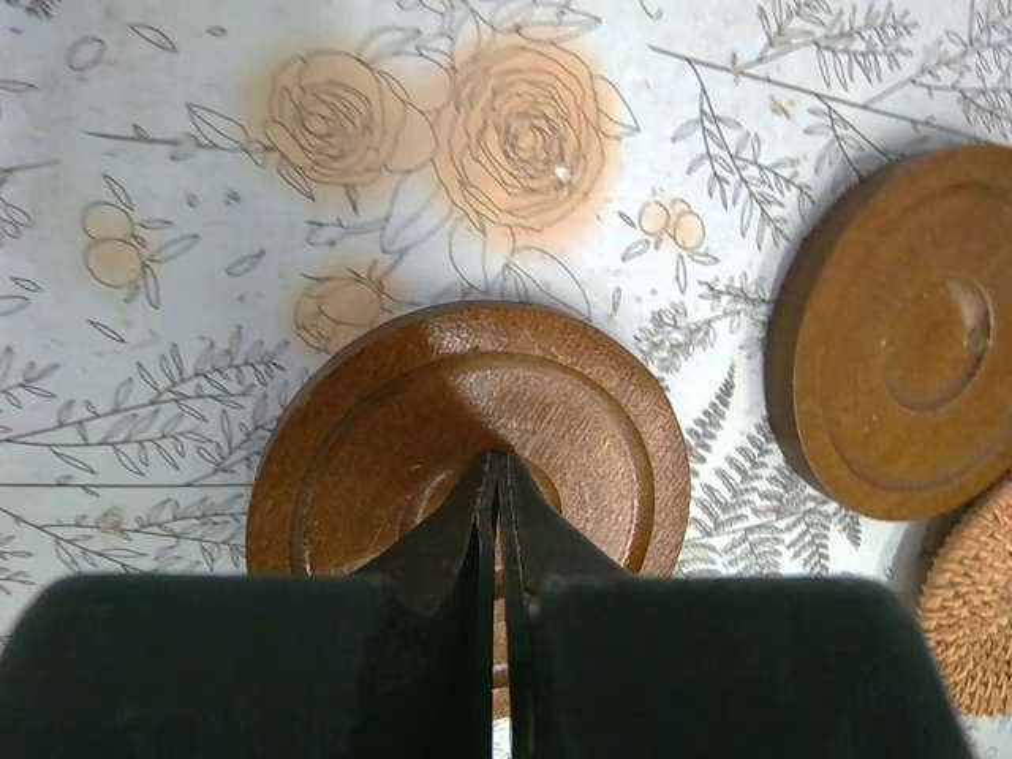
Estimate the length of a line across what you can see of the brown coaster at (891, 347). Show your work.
Real span ≈ 10.3 cm
Opposite edges: (888, 166), (888, 517)
Span in the image = 517 − 166 = 351 px
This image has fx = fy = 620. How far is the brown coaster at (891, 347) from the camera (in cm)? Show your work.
Depth = focal length × real span / span in the image = 620 × 10.3 / 351 = 18.2 cm
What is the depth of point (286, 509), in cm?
13.4
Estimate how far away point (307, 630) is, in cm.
3.3
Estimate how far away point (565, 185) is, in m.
0.143
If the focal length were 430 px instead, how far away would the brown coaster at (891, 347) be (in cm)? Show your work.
Depth = focal length × real span / span in the image = 430 × 10.3 / 351 = 12.6 cm
